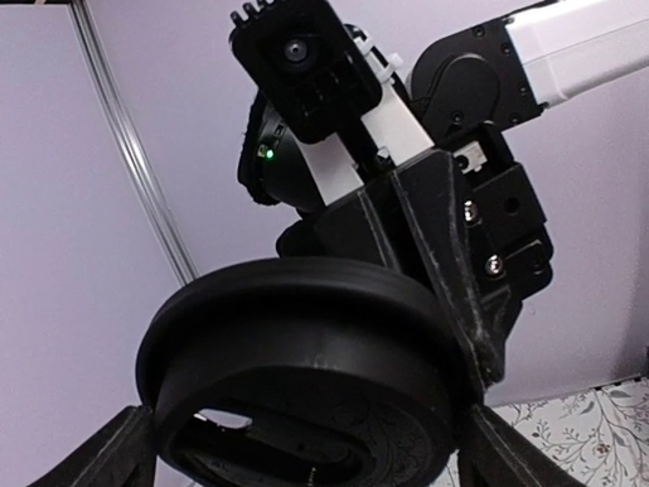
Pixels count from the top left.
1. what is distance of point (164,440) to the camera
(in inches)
About 3.5 in.
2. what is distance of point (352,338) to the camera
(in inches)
About 3.1 in.
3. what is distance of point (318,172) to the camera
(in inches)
About 6.4 in.
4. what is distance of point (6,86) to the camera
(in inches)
About 22.0 in.
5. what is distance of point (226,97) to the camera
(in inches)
About 25.2 in.
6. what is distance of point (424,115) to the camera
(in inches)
About 7.8 in.
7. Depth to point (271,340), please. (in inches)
About 3.1 in.
